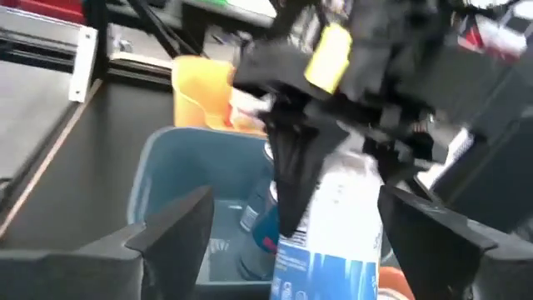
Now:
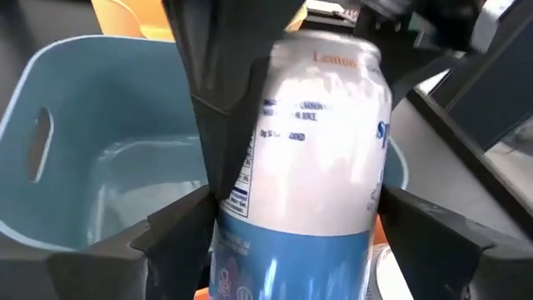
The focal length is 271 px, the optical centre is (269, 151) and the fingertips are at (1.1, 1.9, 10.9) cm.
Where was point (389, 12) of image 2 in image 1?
[381, 140]
